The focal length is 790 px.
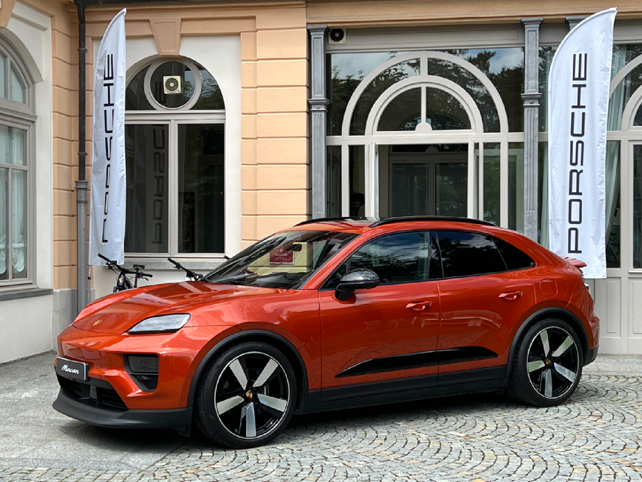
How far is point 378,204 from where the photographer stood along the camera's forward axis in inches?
413

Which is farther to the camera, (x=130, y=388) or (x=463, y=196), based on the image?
(x=463, y=196)

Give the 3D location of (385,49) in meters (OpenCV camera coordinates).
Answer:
(0.84, -2.49, 10.32)

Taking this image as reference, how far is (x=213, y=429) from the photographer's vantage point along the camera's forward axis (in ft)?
16.7

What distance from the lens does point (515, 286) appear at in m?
6.35

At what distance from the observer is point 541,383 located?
6.46 meters

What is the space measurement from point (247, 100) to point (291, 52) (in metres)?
0.84

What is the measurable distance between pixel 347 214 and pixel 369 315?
488 cm

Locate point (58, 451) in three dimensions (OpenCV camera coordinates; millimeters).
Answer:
(-1746, 1402, 5273)

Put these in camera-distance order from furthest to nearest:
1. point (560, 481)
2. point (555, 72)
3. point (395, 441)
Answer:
point (555, 72) > point (395, 441) > point (560, 481)

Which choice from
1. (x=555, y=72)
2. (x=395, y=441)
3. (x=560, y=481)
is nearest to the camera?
(x=560, y=481)

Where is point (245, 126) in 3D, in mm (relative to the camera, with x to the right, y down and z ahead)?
(-987, -1491, 10297)

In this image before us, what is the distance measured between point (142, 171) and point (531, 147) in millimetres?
5198

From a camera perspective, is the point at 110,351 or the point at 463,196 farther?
the point at 463,196

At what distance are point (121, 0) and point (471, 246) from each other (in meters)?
6.41

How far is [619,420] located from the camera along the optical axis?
6090 millimetres

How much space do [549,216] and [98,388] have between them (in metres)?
5.96

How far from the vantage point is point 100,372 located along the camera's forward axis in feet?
16.8

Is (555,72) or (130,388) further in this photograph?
(555,72)

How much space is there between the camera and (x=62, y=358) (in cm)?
552

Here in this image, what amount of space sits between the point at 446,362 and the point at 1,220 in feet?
19.9

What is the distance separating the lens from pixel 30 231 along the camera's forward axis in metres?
10.1

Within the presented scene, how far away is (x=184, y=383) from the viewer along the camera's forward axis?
5.02 meters
